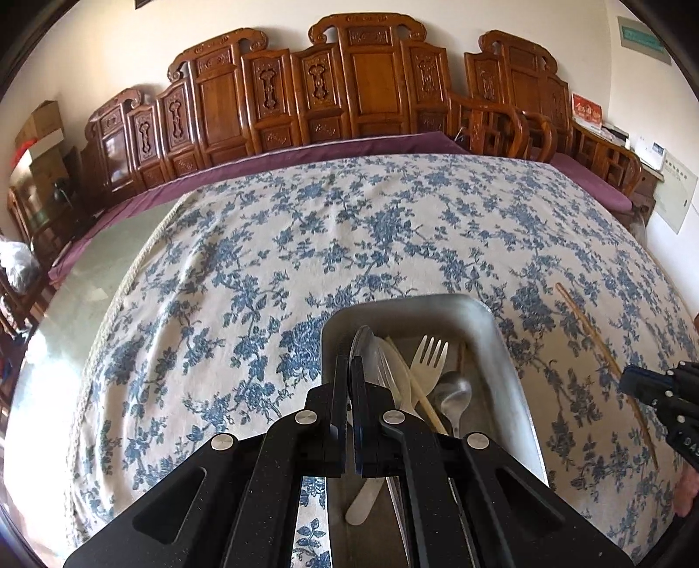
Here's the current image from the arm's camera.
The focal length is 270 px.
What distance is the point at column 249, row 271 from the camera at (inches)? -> 12.0 inches
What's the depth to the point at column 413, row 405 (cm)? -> 17.9 centimetres
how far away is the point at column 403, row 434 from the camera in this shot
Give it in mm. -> 72 millimetres
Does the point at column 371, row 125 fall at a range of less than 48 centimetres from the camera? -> no
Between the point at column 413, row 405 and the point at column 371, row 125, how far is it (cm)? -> 117.3 centimetres
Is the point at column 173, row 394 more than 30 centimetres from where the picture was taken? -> no
